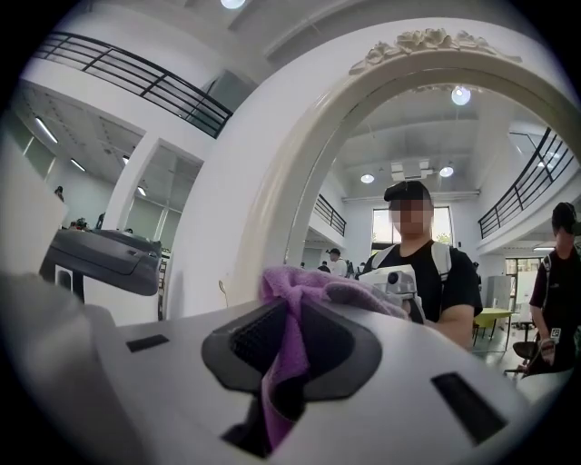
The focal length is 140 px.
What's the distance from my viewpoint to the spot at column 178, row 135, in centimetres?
139.7 cm
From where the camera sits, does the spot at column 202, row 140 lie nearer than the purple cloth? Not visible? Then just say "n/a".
no
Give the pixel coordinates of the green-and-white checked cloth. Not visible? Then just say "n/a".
n/a
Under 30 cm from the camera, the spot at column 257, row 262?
yes
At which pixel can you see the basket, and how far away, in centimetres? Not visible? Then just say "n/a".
n/a
